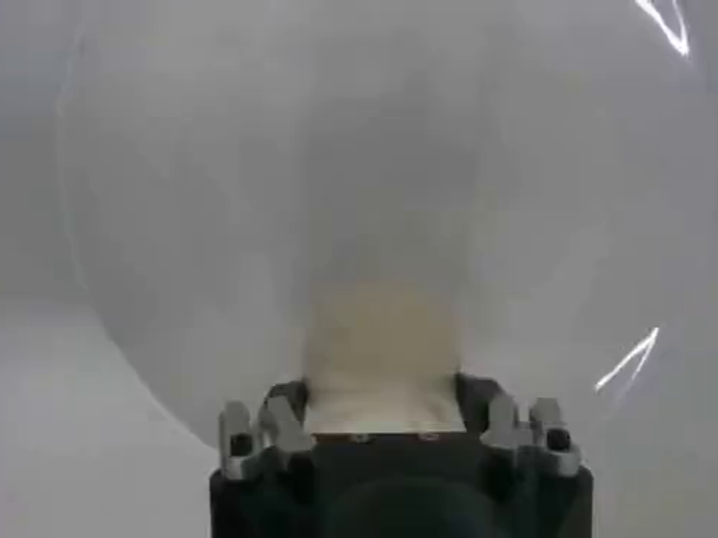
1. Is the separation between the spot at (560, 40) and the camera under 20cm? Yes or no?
No.
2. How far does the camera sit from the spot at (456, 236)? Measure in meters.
0.245m.
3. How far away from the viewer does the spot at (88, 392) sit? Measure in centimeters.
22.4cm.
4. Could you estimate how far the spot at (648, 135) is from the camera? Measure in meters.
0.249m.
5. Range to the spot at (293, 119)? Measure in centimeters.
22.4cm.
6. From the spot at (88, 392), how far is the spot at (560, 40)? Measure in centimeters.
28.9cm.
